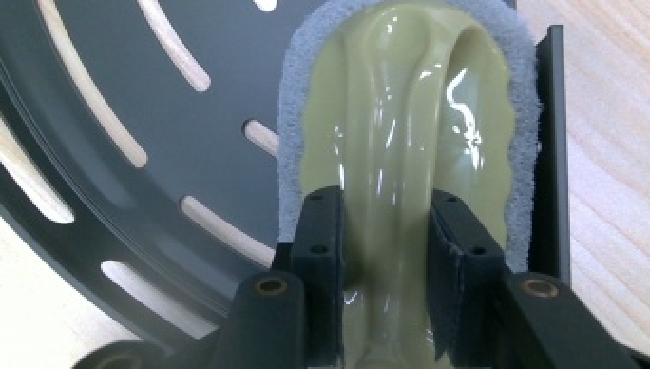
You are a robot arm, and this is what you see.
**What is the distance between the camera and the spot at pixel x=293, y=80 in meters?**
~0.131 m

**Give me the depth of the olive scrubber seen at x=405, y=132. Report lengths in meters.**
~0.093 m

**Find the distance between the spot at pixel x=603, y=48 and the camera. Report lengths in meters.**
~0.146 m

